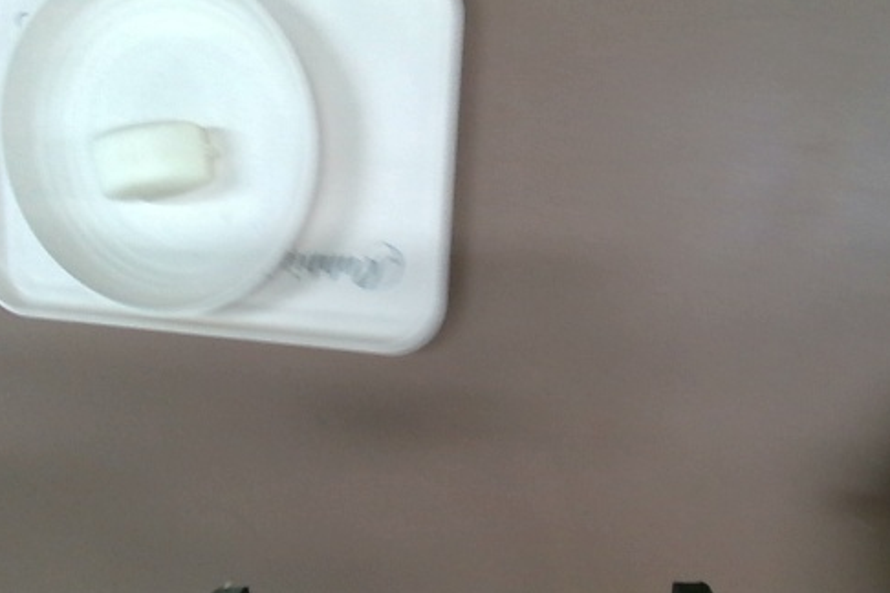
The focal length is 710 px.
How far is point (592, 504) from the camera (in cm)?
42.2
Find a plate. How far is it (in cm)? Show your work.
Location: (149, 39)
Endpoints: (37, 12), (282, 257)
Apparent size = sqrt((282 - 37)^2 + (257 - 12)^2) = 346 px
Actual size ≈ 20.0 cm
Distance from the camera = focal length * actual size / apparent size = 710 * 20.0 / 346 = 41.0 cm
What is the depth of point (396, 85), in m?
0.392
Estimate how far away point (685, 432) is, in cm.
40.6
